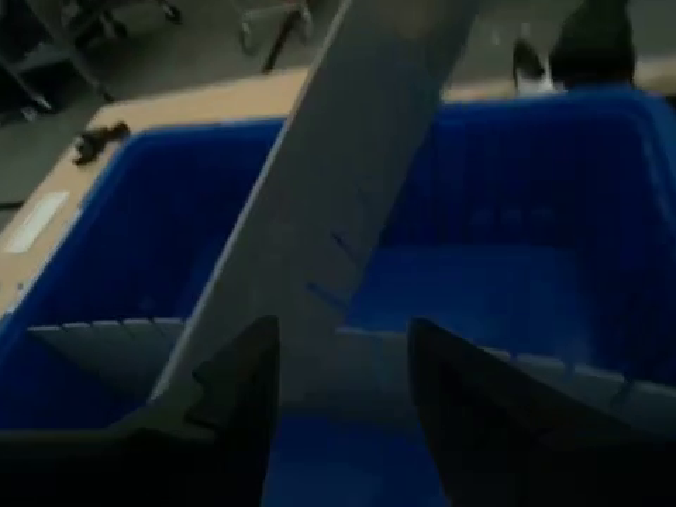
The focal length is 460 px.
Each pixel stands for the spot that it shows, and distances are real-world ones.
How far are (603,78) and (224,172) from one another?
0.49 m

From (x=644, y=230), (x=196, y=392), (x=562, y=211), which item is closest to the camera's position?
(x=196, y=392)

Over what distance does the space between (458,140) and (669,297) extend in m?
0.22

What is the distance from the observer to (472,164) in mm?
480

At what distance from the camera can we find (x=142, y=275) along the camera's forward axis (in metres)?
0.55

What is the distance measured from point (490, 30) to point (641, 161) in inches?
83.08

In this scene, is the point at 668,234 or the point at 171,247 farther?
the point at 171,247

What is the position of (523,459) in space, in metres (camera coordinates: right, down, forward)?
(0.025, 0.028, 0.064)

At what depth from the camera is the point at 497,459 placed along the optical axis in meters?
0.07

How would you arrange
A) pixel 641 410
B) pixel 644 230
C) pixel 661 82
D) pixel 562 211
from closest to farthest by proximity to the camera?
pixel 641 410
pixel 644 230
pixel 562 211
pixel 661 82

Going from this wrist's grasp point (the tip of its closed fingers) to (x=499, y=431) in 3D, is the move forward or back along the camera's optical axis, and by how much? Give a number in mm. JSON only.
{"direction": "back", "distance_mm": 40}

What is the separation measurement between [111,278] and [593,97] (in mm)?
518

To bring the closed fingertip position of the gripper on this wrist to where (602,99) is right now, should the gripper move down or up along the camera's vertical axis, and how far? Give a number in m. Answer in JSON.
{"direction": "up", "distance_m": 0.156}

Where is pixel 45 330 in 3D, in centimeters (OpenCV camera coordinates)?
(-27.4, 7.2, 40.6)

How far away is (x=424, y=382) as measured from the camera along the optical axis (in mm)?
97

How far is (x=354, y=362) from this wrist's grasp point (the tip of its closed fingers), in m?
0.27

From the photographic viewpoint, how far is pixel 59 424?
44.2 centimetres

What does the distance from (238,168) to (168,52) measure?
10.180 feet

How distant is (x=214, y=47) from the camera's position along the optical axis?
2983mm

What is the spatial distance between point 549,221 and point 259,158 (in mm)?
337

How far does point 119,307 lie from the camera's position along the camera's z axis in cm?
50.7

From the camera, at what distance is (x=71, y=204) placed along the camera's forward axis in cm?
97.0

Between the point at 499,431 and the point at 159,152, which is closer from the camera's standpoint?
the point at 499,431

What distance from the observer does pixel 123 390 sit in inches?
19.67

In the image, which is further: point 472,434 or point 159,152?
point 159,152

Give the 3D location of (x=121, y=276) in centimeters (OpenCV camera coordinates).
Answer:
(-25.3, 2.7, 51.4)

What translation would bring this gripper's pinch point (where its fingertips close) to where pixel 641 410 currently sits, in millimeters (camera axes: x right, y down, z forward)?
(186, 78, 184)
